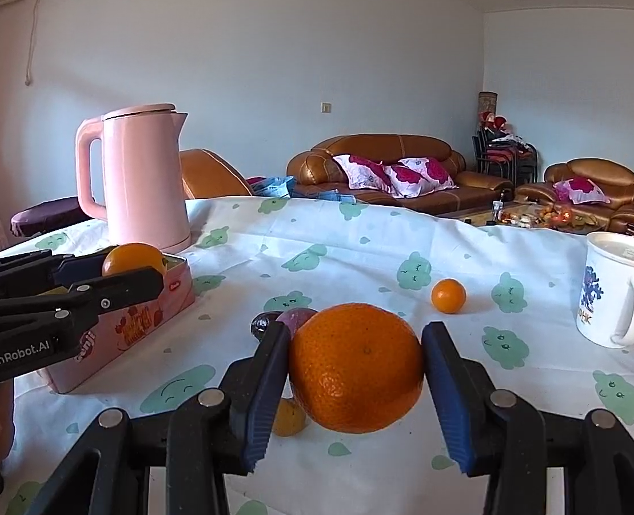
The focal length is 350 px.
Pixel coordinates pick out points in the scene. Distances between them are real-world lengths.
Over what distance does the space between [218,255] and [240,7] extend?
8.894 ft

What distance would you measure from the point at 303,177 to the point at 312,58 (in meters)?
1.13

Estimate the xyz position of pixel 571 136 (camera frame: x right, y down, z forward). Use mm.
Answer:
(2970, -1414, 3155)

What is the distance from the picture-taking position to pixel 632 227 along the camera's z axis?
2.09 m

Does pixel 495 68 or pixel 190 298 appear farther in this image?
pixel 495 68

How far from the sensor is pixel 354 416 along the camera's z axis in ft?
0.32

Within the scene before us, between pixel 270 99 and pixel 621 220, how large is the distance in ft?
10.57

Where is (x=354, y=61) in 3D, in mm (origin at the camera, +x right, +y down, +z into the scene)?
(319, -1864, 2962)

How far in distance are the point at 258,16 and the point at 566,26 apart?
360.6 cm

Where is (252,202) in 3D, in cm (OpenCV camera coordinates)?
(-10.9, -9.1, 58.0)

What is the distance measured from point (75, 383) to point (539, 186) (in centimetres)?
372.1

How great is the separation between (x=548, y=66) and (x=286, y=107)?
3277 millimetres

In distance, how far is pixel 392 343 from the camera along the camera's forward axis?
4.17 inches

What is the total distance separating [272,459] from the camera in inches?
7.35

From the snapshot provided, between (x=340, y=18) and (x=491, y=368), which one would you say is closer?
(x=491, y=368)

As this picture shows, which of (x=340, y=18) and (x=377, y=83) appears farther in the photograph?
(x=377, y=83)

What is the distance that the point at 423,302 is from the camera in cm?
36.1

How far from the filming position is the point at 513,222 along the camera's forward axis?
5.663 feet

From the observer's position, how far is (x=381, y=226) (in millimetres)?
480

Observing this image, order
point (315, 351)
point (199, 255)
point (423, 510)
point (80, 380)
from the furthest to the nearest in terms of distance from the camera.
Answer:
point (199, 255), point (80, 380), point (423, 510), point (315, 351)

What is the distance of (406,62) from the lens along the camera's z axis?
326.7cm

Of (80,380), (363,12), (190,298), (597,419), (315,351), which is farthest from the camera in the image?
(363,12)

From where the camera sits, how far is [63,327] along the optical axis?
0.12 m
